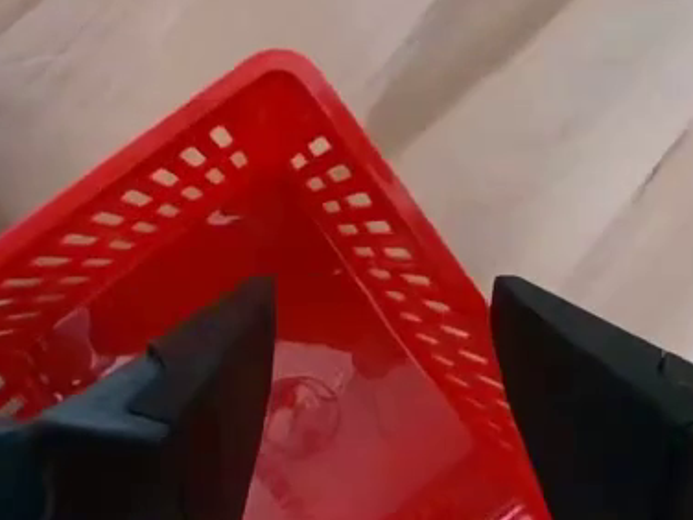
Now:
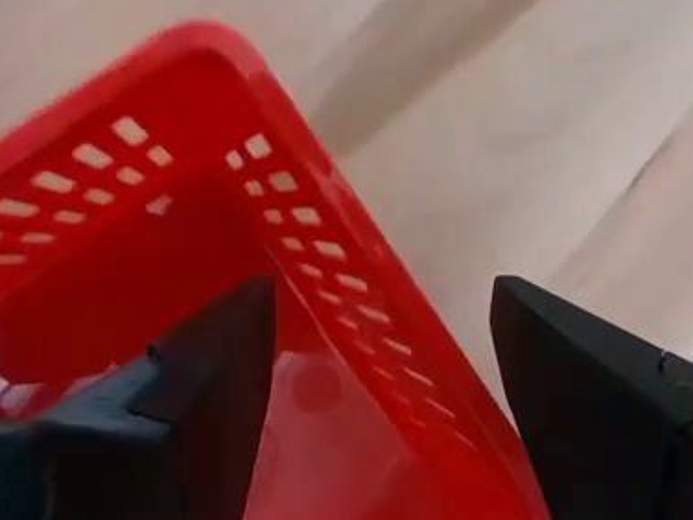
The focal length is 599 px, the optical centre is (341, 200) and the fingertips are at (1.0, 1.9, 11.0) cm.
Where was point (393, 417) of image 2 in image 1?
[452, 401]
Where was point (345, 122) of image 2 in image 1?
[394, 125]
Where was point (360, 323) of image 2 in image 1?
[417, 307]
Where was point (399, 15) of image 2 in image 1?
[436, 32]
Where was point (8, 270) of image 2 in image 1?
[100, 269]
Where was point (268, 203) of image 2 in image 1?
[329, 203]
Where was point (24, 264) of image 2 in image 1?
[115, 263]
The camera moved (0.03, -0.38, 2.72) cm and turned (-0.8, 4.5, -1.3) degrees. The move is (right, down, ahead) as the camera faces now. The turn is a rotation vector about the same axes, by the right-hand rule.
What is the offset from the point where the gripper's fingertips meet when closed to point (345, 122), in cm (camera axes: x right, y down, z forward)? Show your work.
Match in image 1: (394, 125)
Lens distortion: small
Without the rotation = (394, 125) rotated by (0.8, -4.5, 1.3) degrees = (349, 117)
Parallax in y = 117 − 122 = -5 px, too small to triangulate
Depth ≈ 15.5 cm
Right of the camera = (x − centre x) × depth / focal length = (345 − 341) × 15.5 / 599 = 0.1 cm
Down from the camera = (y − centre y) × depth / focal length = (122 − 200) × 15.5 / 599 = -2.0 cm
Offset = (right, down, depth) − fingertips = (0.1, -2.0, 15.5) − (1.0, 1.9, 11.0) = (-0.9, -3.9, 4.5) cm
If I closed now, would that point be between the fingertips? no
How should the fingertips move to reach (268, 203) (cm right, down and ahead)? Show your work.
Match in image 1: (329, 203)
Lens distortion: small
Without the rotation = (329, 203) rotated by (0.8, -4.5, 1.3) degrees = (282, 194)
Parallax in x = 282 − 268 = 14 px
Pixels from centre = 282 − 341 = -59 px
Depth = (focal length × move right − pixels from centre × move ahead) / parallax = (599 × 0.03 − (-59) × 2.72) / 14 = (17.97 − (-160.48)) / 14 = 178.45 / 14 = 12.7 cm
Right of the camera = (x − centre x) × depth / focal length = (268 − 341) × 12.7 / 599 = -1.5 cm
Down from the camera = (y − centre y) × depth / focal length = (203 − 200) × 12.7 / 599 = 0.1 cm
Offset = (right, down, depth) − fingertips = (-1.5, 0.1, 12.7) − (1.0, 1.9, 11.0) = (-2.5, -1.8, 1.7) cm
If I closed now, would that point be between the fingertips? no
